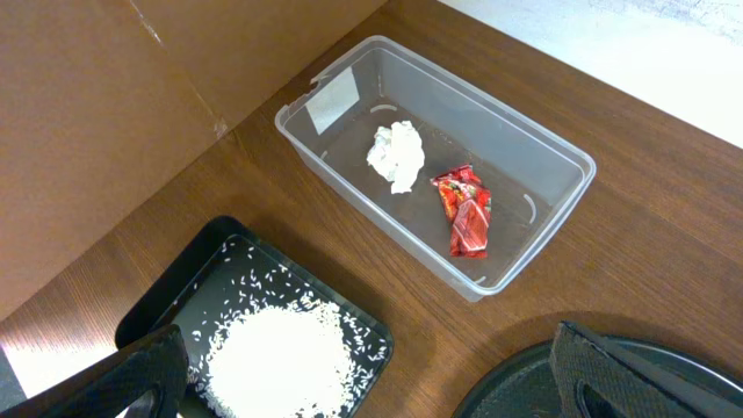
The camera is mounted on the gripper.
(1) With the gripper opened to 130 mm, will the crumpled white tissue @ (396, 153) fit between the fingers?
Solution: Yep.
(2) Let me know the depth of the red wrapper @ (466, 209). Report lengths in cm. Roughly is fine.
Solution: The depth is 43 cm.
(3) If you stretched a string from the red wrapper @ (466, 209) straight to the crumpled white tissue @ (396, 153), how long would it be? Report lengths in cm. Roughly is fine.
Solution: That's roughly 12 cm.
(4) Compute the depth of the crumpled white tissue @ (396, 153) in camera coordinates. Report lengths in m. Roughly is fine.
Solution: Looks like 0.48 m.
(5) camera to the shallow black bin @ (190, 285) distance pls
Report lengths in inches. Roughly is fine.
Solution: Somewhere near 18 in.
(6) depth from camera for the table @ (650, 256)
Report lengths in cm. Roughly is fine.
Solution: About 42 cm from the camera.
